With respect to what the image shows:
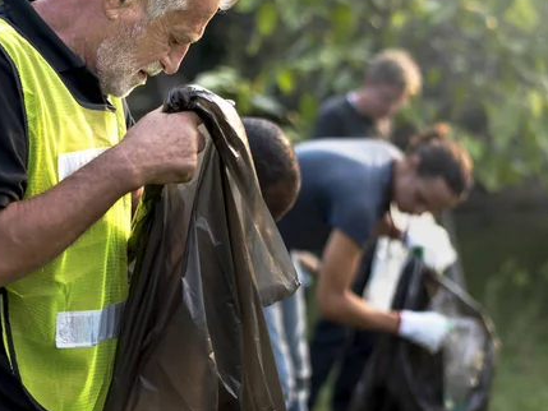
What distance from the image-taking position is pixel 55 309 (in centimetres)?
176

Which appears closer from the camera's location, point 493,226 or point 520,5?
point 520,5

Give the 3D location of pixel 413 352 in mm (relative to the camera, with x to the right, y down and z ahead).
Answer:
(444, 471, 3931)

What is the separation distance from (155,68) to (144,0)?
0.14 metres

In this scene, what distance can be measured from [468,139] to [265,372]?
4100 millimetres

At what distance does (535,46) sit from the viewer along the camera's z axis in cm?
592

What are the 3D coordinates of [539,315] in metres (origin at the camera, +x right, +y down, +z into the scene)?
(2.04, 0.85, 9.47)

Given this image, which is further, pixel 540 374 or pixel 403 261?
pixel 540 374

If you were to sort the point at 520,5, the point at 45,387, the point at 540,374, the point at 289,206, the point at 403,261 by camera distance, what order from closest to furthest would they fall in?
the point at 45,387, the point at 289,206, the point at 403,261, the point at 520,5, the point at 540,374

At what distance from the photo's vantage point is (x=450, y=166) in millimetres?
3836

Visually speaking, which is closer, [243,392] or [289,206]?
[243,392]

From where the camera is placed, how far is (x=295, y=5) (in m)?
5.62

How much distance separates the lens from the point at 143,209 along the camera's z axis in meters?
1.97

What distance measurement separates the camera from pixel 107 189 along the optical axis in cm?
165

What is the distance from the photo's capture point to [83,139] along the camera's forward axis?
1773 millimetres

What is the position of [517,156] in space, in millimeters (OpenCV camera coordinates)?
(1180, -238, 5967)

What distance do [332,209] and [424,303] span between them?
459 millimetres

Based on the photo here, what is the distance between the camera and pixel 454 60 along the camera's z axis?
631 cm

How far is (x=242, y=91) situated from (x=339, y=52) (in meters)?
0.78

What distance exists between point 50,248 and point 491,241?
13066 millimetres

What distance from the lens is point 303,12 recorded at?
18.8 feet

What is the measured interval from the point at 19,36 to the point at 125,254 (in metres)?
0.39

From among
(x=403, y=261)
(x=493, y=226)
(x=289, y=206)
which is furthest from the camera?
(x=493, y=226)
